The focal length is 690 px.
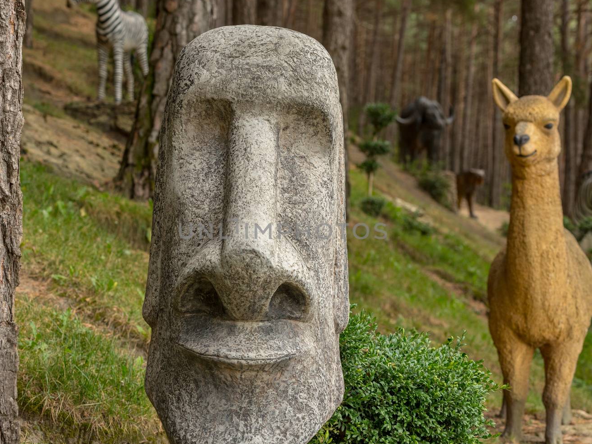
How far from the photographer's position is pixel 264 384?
253 cm

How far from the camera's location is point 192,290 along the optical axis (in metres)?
2.58

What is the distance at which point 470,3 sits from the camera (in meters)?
21.4

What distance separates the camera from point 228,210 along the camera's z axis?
249 centimetres

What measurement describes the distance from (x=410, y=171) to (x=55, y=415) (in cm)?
1897

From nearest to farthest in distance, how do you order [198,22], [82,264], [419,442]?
[419,442] → [82,264] → [198,22]

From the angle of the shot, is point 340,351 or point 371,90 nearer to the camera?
point 340,351

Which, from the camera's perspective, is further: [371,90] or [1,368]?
[371,90]

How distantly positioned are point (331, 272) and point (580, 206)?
11155 millimetres

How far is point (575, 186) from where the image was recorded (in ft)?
56.6

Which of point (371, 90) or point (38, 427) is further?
point (371, 90)

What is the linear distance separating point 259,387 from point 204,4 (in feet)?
17.3

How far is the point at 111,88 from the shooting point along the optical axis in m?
14.8

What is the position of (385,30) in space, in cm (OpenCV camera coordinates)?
(448, -957, 3467)

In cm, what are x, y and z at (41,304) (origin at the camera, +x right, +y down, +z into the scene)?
(-174, 56, 465)

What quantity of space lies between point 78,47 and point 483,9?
16.5 meters

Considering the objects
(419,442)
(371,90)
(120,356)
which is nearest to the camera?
(419,442)

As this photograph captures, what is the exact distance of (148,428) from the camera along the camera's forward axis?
13.3ft

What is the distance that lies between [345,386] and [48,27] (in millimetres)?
16762

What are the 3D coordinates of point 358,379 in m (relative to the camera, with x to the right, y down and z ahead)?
(0.33, 0.82, 3.59)

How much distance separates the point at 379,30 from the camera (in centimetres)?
3227

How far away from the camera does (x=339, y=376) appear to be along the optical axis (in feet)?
9.36

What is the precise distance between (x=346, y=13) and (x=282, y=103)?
7485 millimetres
